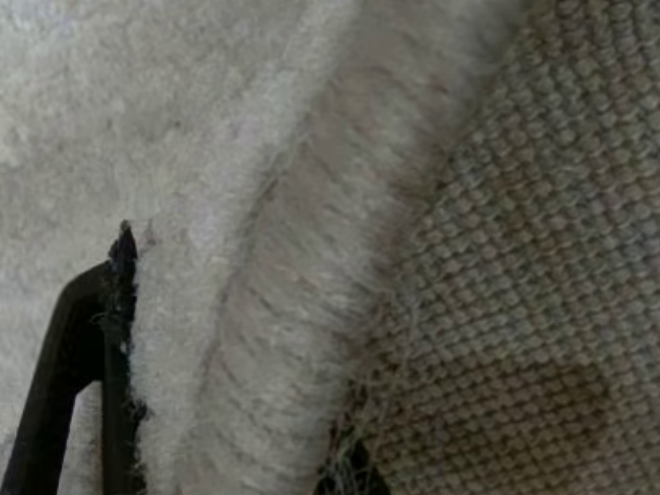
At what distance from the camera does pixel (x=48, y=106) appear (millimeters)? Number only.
275
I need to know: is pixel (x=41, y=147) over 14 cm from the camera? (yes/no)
yes
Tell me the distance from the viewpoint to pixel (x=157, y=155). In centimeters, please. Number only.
28.0
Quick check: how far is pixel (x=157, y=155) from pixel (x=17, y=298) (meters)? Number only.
0.066
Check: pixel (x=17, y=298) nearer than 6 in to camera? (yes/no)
no
